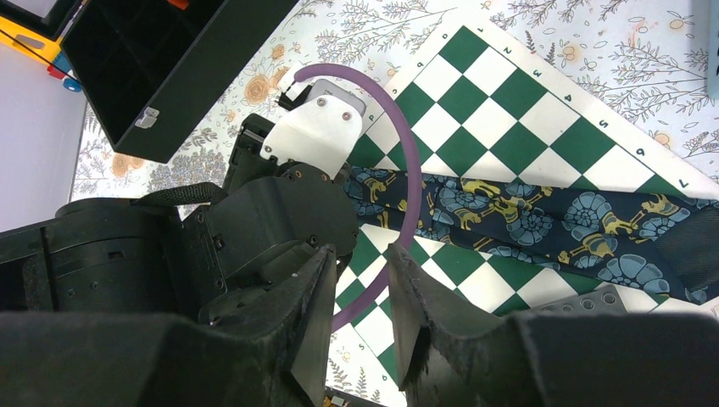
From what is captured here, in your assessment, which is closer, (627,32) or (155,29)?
(627,32)

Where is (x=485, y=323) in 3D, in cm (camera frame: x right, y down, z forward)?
(2.5, 2.3, 7.3)

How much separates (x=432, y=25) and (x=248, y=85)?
0.817 feet

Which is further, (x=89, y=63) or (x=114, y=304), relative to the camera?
(x=89, y=63)

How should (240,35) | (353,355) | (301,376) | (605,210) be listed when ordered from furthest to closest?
1. (240,35)
2. (353,355)
3. (605,210)
4. (301,376)

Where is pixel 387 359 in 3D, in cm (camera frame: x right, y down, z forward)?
(2.4, 15.3, 36.8)

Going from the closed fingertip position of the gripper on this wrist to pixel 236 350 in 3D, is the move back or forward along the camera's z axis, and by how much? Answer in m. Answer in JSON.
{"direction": "back", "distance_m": 0.105}

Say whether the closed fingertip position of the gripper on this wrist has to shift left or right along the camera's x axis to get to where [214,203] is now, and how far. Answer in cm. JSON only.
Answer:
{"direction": "left", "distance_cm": 8.6}

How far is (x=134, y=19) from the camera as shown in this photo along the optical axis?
1.689 ft

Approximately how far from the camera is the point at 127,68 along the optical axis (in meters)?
0.511

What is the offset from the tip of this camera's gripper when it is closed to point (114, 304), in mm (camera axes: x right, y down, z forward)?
(-110, 25, 13)

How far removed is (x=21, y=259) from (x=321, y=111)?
0.179m

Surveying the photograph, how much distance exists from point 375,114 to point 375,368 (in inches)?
10.56

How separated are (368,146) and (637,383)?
1.249ft

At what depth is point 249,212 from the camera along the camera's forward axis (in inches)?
7.04

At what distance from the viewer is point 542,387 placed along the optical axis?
0.099 ft

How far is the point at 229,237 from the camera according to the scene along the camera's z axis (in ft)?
0.608

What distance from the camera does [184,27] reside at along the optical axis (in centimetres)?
47.3

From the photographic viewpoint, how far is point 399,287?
10.8 centimetres

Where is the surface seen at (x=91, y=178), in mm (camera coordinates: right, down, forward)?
(-456, -49, 609)

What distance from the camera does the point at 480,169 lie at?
35.1cm

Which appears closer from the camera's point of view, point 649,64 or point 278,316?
point 278,316

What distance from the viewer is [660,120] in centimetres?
29.7

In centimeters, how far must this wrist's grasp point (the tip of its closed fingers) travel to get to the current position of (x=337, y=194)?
7.1

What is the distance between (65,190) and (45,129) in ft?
0.374

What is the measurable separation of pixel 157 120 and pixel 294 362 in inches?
19.50

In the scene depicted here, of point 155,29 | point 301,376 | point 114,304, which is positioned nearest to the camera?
point 301,376
